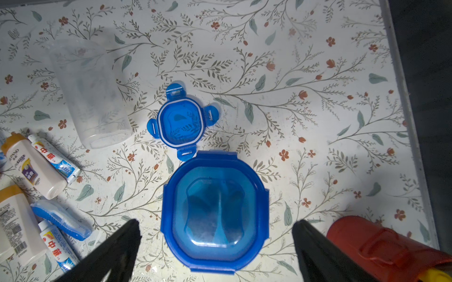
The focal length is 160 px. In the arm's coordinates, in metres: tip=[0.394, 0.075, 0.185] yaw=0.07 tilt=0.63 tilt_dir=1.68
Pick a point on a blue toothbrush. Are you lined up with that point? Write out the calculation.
Blue toothbrush: pixel (61, 219)
Going straight down, the gripper lands at: (221, 212)
Gap right in the image ≈ -0.265 m
Gap up in the image ≈ -0.048 m
Image right, in the arm's axes = (cos(yaw), sin(yaw)) = (cos(0.07), sin(0.07)) = (0.998, 0.070)
Image up, in the arm's axes = (-sin(yaw), cos(yaw)) = (-0.070, 0.998)
Move = gap right · image right + gap up · image up = -0.265 · (0.998, 0.070) + (-0.048) · (-0.070, 0.998) = (-0.261, -0.066) m
New position = tip + move = (0.394, 0.075) + (-0.261, -0.066) = (0.133, 0.009) m
Distance to move = √((-0.261)² + (-0.066)²) = 0.269 m
Lined up (within 0.02 m)? 0.269 ≥ 0.02, so no
